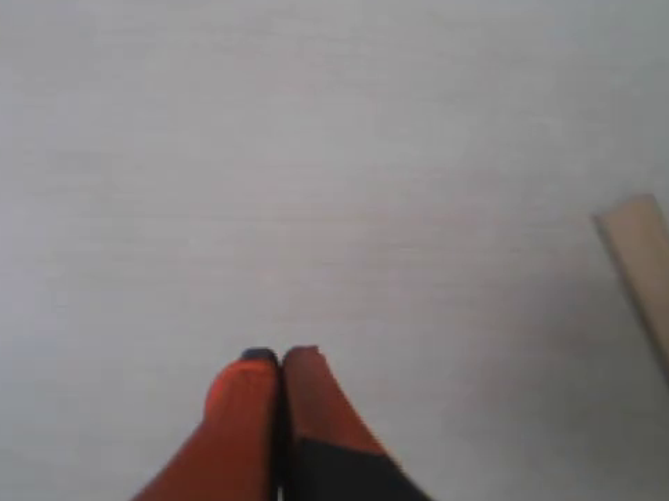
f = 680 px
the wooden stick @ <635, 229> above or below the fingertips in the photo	above
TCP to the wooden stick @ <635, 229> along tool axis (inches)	5
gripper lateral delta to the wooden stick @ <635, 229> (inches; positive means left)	-5
